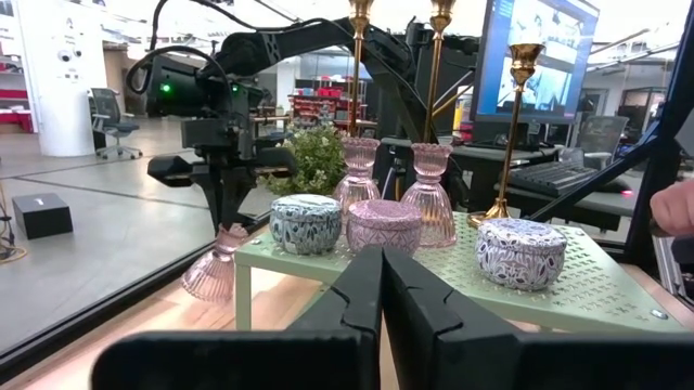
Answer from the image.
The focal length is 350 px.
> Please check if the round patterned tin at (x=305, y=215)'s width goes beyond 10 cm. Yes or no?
No.
